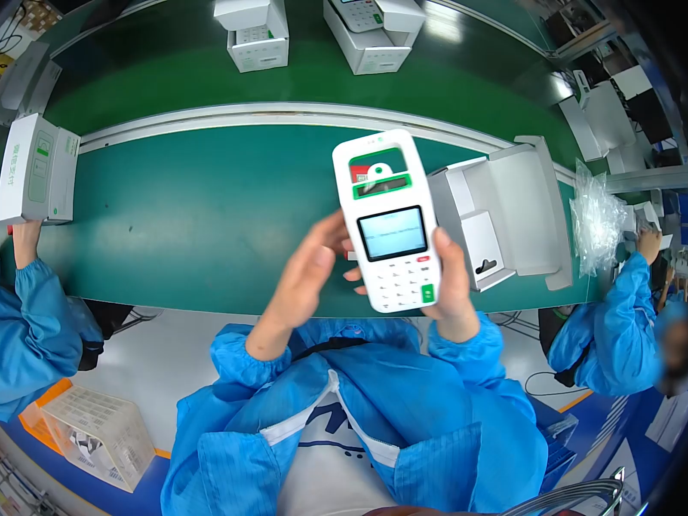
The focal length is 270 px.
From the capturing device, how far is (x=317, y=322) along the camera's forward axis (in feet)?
1.540

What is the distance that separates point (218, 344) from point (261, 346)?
7.7cm

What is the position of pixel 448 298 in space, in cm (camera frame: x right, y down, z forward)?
(10.2, 3.8, 24.2)

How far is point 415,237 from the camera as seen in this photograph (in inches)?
8.88

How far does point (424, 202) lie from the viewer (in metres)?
0.211

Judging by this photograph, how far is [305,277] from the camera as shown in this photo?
0.246 m

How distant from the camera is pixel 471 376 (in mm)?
296

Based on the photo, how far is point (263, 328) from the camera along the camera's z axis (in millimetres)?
280

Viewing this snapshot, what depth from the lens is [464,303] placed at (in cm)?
24.5

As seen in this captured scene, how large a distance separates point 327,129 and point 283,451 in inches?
16.52

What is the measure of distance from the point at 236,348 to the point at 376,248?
224 mm

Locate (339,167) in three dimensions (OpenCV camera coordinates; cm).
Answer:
(-0.3, -8.2, 23.2)

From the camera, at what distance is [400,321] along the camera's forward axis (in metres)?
0.503

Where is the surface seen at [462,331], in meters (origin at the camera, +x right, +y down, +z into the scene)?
(0.136, 0.081, 0.272)

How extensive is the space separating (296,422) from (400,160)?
0.247 metres

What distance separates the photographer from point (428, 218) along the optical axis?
8.49 inches
